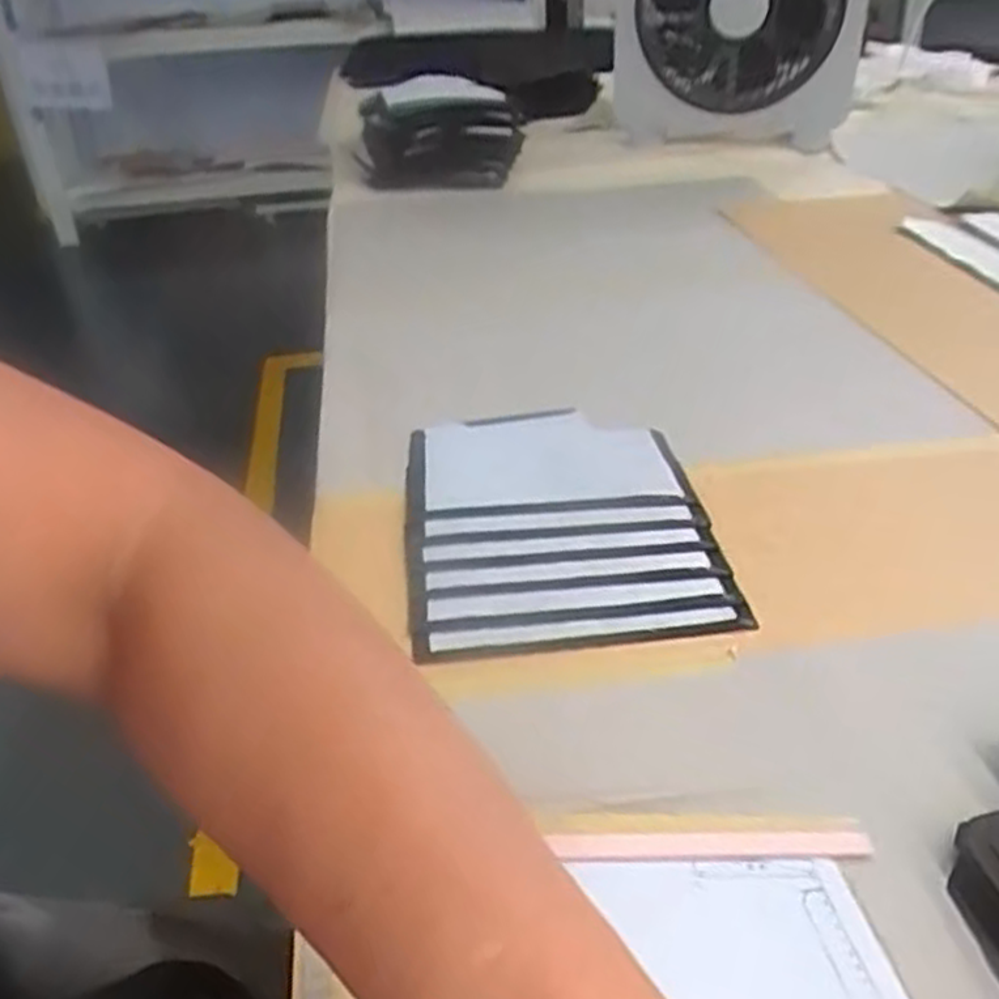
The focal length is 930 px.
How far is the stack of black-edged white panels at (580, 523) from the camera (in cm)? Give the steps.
Opposite edges: (406, 611), (753, 613)
True size ≈ 20.7 cm
Size in pixels = √((753 - 406)² + (613 - 611)²) = 347 px
Distance = focal length × true size / size in pixels = 930 × 20.7 / 347 = 55.5 cm
